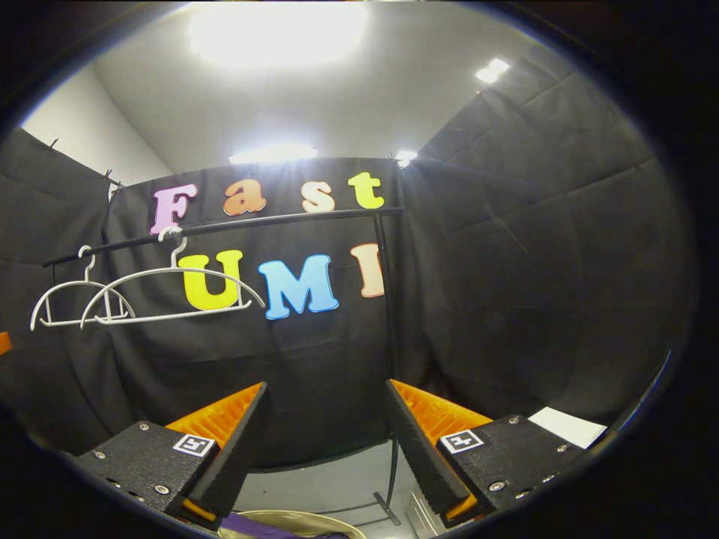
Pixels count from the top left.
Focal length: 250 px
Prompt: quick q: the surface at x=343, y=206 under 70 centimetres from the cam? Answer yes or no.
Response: no

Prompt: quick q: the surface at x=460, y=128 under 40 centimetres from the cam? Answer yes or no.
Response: no

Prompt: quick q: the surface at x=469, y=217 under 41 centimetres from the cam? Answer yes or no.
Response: no

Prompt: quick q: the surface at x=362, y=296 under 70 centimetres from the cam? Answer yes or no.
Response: no

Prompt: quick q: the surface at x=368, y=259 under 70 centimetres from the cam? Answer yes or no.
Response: no

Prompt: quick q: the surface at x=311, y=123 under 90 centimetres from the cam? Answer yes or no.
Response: no

